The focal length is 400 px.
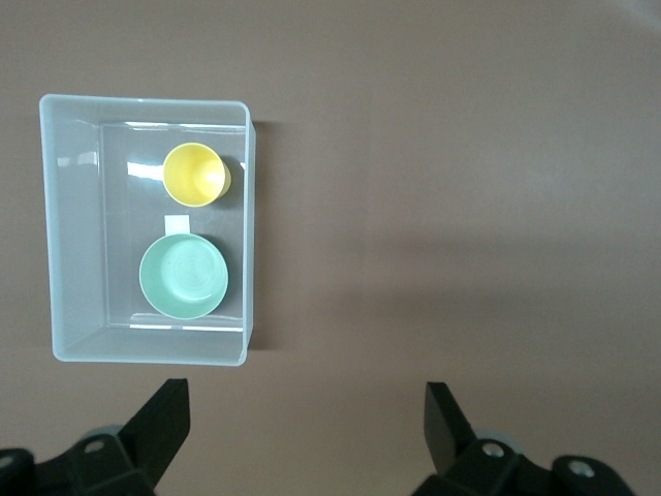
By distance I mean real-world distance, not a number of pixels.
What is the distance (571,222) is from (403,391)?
358 mm

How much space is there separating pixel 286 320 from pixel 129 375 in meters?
0.25

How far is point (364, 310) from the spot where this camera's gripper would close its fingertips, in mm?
440

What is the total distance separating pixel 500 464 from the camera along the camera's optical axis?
0.323ft

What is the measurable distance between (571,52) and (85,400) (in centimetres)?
88.2

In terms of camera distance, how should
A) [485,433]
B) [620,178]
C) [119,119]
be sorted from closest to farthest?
1. [119,119]
2. [620,178]
3. [485,433]

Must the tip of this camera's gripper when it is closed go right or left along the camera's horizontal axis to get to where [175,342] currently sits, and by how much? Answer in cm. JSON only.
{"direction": "left", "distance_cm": 21.0}

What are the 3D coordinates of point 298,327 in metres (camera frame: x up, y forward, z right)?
(-0.112, 0.601, -0.052)

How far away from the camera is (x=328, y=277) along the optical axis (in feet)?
1.95

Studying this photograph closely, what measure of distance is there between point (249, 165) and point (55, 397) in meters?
0.47

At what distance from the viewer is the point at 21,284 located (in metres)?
0.58

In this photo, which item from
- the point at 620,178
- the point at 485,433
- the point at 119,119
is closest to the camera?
the point at 119,119

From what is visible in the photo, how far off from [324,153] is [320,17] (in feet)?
0.61

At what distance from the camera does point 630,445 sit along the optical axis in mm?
638

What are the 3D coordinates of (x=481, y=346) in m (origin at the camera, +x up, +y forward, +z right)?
(-0.144, 0.611, 0.227)

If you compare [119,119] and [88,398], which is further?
[88,398]

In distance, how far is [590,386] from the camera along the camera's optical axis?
0.62m

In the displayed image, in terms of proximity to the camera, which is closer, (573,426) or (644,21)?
(644,21)

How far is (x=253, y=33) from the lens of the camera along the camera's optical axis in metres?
0.55

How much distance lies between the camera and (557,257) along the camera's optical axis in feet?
1.96

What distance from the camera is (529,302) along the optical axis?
0.60 m

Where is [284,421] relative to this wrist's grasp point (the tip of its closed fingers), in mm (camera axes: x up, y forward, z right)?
(-199, 454, -66)

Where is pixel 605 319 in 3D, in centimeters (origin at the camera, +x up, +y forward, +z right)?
(-10.4, 61.1, 41.9)

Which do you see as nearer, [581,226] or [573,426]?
[581,226]

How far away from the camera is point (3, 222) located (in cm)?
57.1

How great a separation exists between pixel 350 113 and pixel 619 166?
15.87 inches

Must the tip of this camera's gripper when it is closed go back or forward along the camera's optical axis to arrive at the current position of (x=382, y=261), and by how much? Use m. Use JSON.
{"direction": "forward", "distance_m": 0.427}
